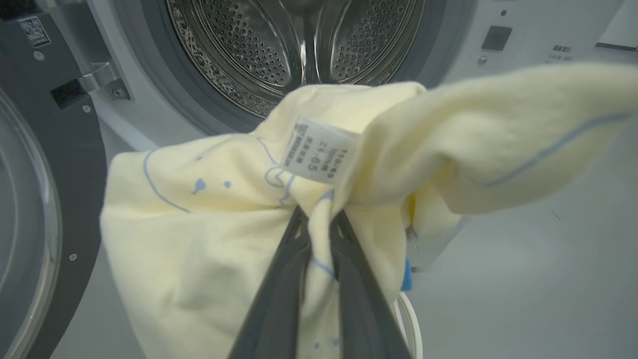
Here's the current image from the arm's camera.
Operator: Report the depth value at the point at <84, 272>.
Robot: 25cm
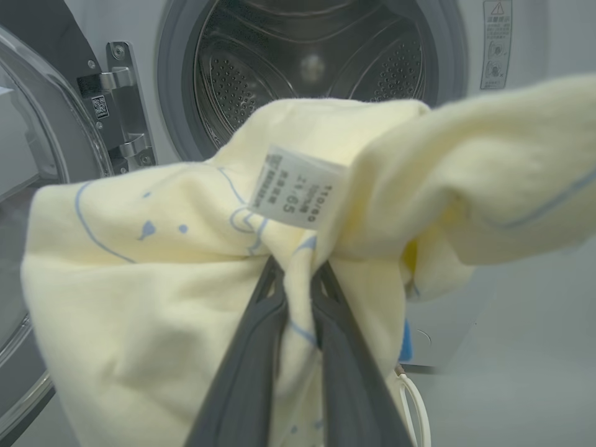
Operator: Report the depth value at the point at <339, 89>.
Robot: 35cm
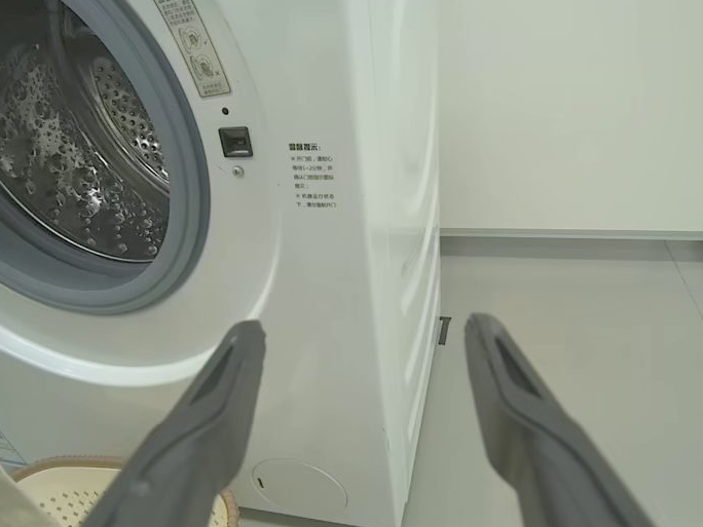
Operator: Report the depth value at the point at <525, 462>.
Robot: 8cm
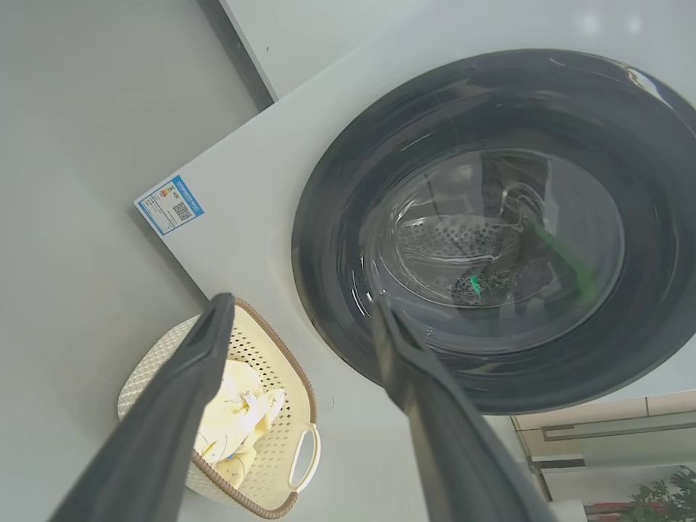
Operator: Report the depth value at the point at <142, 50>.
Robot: 69cm
